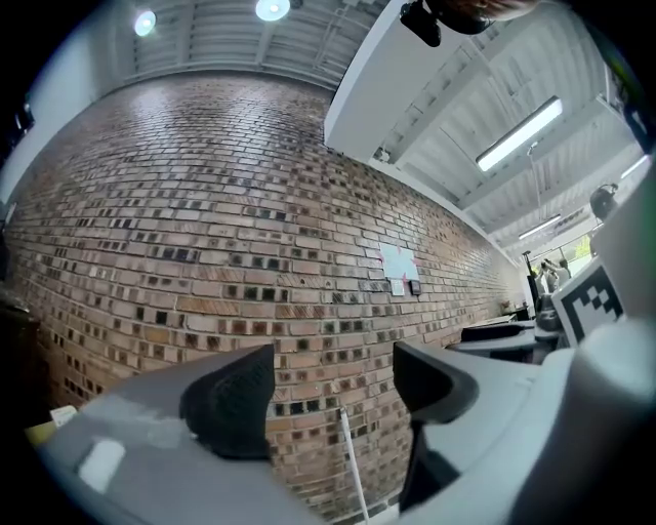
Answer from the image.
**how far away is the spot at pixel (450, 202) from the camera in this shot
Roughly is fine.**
1.78 metres

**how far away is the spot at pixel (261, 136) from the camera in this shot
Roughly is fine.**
0.82 metres

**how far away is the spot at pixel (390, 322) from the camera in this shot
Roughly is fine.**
0.71 metres

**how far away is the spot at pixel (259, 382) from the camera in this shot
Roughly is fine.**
0.06 metres

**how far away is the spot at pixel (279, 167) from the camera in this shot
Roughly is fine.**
0.77 metres

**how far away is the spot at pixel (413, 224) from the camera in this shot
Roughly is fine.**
1.09 metres

